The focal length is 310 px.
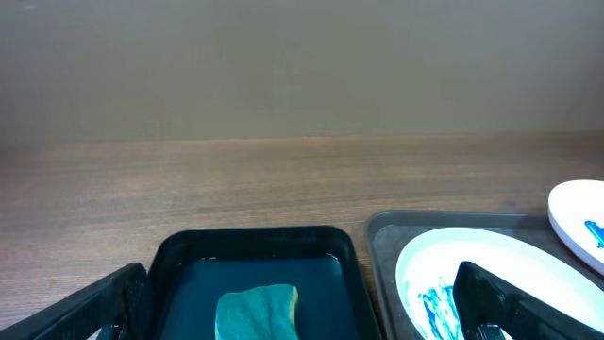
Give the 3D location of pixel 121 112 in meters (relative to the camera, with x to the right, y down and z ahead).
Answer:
(-0.335, -0.107, 0.563)

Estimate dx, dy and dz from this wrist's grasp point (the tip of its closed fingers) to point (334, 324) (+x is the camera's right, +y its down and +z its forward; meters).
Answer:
(0.029, 0.099, 0.168)

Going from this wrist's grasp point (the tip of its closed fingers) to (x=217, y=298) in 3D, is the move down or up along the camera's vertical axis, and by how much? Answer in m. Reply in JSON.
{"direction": "down", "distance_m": 0.086}

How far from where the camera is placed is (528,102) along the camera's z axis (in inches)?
25.23

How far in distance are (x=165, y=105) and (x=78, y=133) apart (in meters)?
0.18

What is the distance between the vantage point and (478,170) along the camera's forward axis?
51.8cm

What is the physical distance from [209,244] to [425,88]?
0.50 metres

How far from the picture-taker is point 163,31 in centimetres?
50.1

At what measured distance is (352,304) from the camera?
277 mm

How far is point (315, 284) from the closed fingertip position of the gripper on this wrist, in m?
0.22

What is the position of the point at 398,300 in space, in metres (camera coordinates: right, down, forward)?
(0.092, 0.123, 0.289)

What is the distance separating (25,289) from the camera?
29.3 cm

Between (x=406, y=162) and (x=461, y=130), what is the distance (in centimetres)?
21.4

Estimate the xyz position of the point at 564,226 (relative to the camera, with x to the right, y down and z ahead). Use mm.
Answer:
(301, 64, 347)

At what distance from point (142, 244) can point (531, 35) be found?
2.411 ft

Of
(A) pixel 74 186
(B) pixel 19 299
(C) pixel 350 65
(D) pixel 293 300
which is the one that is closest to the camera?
(D) pixel 293 300

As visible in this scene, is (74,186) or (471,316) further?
(74,186)

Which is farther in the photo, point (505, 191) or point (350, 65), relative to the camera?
point (350, 65)

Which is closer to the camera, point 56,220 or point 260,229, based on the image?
point 260,229

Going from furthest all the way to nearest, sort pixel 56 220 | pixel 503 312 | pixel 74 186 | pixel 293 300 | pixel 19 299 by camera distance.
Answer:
pixel 74 186 → pixel 56 220 → pixel 19 299 → pixel 293 300 → pixel 503 312

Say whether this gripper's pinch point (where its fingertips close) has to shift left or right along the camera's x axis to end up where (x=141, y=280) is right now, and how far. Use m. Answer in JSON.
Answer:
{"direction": "left", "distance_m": 0.047}

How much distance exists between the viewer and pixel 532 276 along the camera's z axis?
12.19 inches

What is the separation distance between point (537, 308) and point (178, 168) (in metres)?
0.51

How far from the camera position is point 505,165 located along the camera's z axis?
533 mm

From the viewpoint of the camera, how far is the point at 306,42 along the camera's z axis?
1.751 ft

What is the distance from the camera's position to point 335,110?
60.4cm

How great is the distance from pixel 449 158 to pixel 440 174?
72mm
